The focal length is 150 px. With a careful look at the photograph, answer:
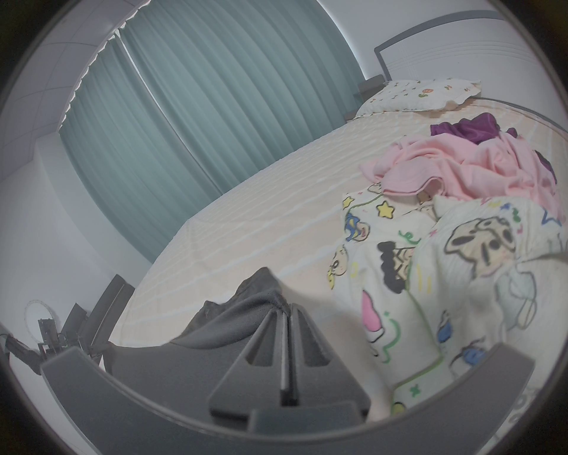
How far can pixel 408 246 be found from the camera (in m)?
0.105

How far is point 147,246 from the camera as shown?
1.715 meters

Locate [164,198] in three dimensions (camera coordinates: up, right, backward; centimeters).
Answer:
(32.0, -129.7, -138.8)

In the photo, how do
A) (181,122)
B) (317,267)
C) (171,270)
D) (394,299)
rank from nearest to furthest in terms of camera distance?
1. (394,299)
2. (317,267)
3. (171,270)
4. (181,122)

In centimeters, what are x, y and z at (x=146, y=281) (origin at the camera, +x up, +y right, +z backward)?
(-27.3, -69.2, -58.5)

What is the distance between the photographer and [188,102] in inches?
36.83

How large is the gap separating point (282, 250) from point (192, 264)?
31.8cm

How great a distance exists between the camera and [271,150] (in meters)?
1.261

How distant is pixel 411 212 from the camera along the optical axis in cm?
12.0

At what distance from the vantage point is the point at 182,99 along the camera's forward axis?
0.910 meters

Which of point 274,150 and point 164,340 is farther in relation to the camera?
point 274,150

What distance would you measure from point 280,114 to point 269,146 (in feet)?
0.942

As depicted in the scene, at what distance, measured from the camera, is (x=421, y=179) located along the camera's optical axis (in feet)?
0.403

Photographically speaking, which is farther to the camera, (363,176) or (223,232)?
(223,232)

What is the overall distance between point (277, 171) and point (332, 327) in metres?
0.710

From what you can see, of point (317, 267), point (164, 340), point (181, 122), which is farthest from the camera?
point (181, 122)

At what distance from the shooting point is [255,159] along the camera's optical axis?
1.292 meters

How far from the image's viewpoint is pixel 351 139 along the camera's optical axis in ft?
1.765

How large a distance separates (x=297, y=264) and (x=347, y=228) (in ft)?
0.275

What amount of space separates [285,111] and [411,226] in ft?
4.540

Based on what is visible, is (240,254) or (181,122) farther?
(181,122)

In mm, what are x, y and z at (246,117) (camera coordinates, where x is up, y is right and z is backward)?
(914, -309, -1085)

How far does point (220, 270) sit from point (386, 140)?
22.28 inches
